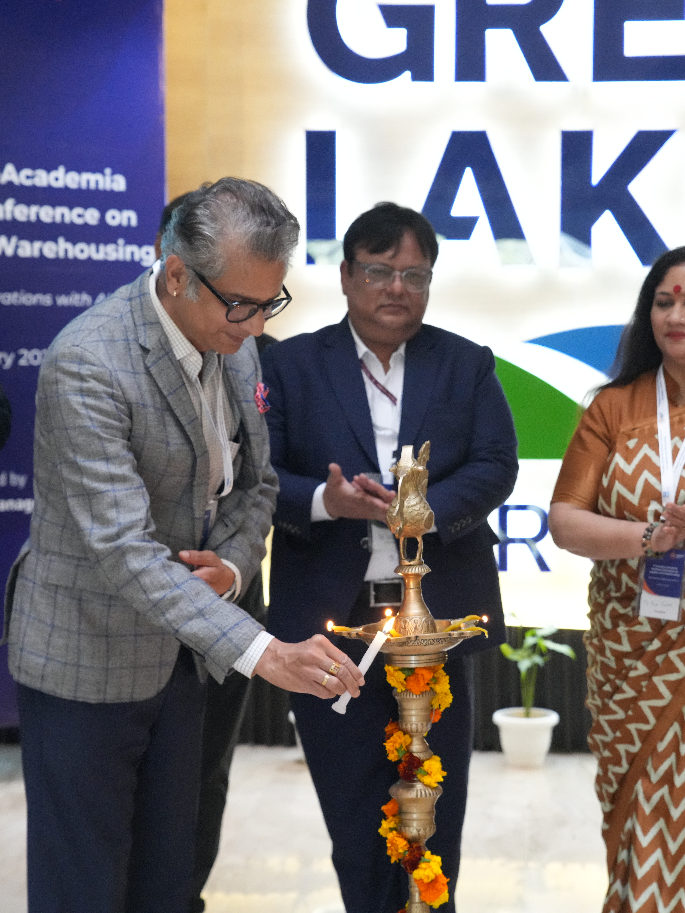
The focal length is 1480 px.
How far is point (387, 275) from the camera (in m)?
2.858
